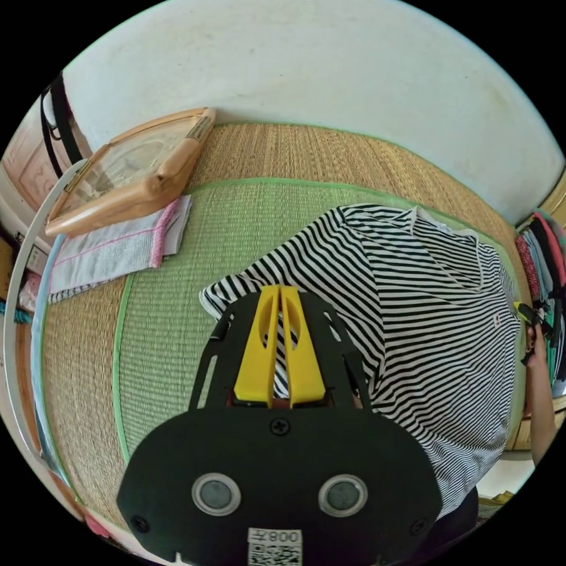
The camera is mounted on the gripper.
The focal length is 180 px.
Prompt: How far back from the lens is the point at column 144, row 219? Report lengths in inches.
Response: 9.0

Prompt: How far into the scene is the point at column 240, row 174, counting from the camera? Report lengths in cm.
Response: 30.1

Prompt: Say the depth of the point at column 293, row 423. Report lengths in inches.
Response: 1.8

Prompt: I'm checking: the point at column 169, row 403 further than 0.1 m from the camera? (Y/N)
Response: Y

